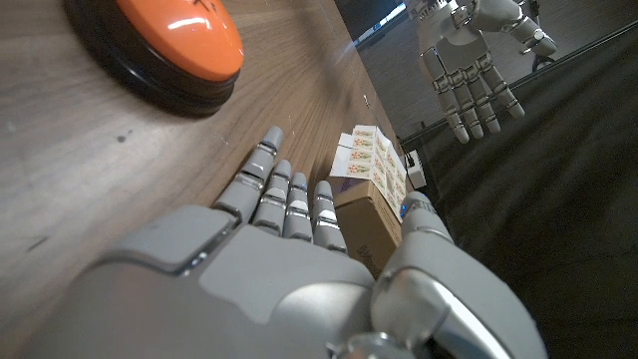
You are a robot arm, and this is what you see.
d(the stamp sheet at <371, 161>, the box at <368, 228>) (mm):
62
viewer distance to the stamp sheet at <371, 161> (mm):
214
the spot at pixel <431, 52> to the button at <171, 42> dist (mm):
376
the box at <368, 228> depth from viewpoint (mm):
191
